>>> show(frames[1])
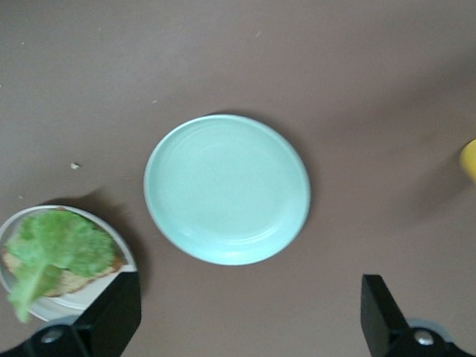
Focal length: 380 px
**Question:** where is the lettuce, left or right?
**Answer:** Left.

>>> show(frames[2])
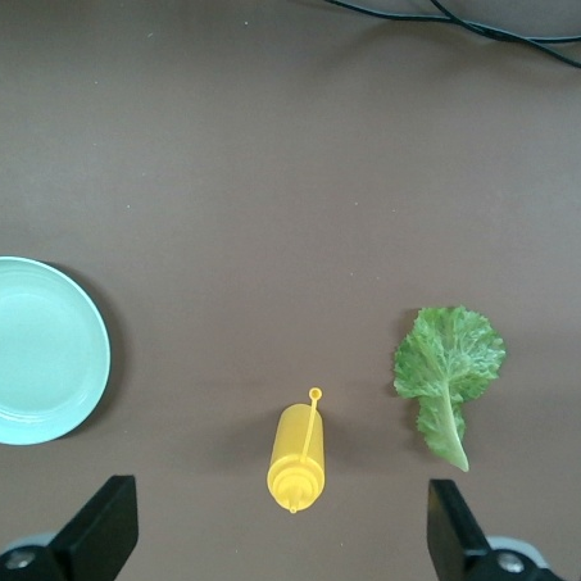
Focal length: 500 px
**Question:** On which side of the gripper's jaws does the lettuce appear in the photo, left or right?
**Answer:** Right.

